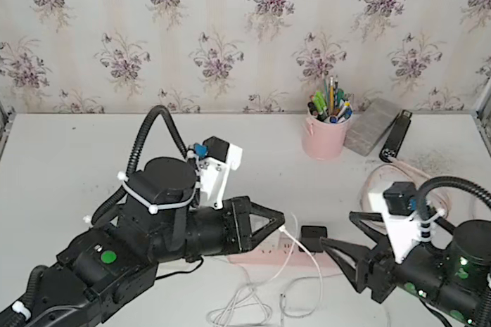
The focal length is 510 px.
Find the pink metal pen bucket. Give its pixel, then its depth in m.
(323, 140), 1.114 m
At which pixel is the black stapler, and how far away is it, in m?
(399, 126), 1.188 m
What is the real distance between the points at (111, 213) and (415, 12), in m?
0.817
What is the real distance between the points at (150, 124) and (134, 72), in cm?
66.5
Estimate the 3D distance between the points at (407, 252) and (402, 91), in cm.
71.6
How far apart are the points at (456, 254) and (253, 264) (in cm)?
49.9
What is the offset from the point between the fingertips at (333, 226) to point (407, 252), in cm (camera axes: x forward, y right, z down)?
-8.3, 7.0, 2.0
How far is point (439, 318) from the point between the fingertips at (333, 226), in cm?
16.7
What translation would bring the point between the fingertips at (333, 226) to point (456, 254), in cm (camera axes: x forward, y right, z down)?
-16.7, 9.1, 0.8
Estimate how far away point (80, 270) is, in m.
0.507
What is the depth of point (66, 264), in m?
0.510
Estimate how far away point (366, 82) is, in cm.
120.5
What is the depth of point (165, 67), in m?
1.159
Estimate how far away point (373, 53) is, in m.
1.144
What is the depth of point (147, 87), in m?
1.202
